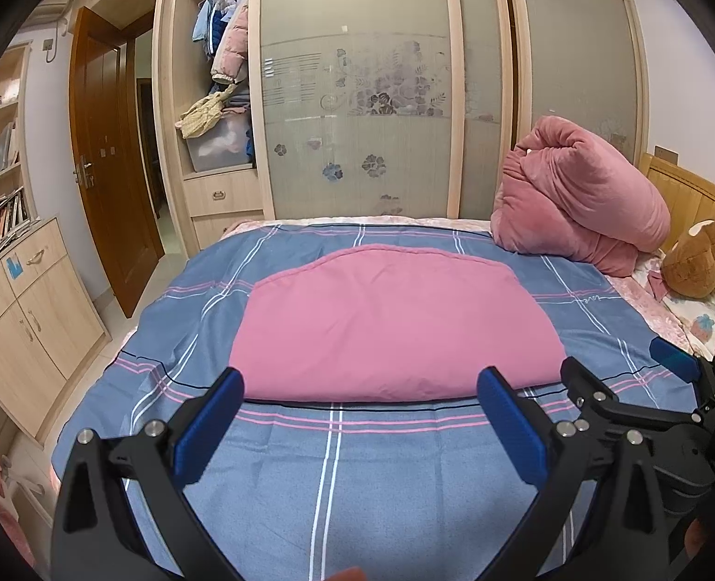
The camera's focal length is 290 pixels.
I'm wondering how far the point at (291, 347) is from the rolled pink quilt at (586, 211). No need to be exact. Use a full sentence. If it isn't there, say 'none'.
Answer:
The real-world distance between the rolled pink quilt at (586, 211) and the point at (291, 347) is approximately 0.82 m.
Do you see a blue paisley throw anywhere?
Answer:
No.
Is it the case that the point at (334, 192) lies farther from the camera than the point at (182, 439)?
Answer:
Yes.
